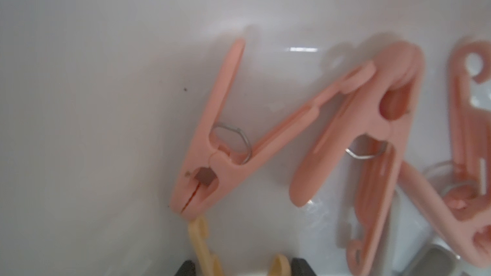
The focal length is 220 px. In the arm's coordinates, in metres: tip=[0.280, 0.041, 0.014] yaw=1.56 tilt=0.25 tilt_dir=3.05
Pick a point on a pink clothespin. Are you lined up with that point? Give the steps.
Pink clothespin: at (463, 214)
Spot straight below the gripper: (244, 267)
Offset right in the image: about 0.080 m
Offset up in the image: about 0.030 m
Image right, in the arm's axes = (cos(yaw), sin(yaw)) = (cos(1.56), sin(1.56)) = (0.011, 1.000)
Image up, in the arm's axes = (-sin(yaw), cos(yaw)) = (-1.000, 0.011)
Move = offset right * image right + offset up * image up = 0.080 * (0.011, 1.000) + 0.030 * (-1.000, 0.011) = (-0.029, 0.080) m
Target = tip + move = (0.280, 0.041) + (-0.029, 0.080) = (0.251, 0.121) m
Length of the move = sqrt((-0.029)^2 + 0.080^2) = 0.085 m
Lined up (within 0.02 m)? 0.085 >= 0.02, so no
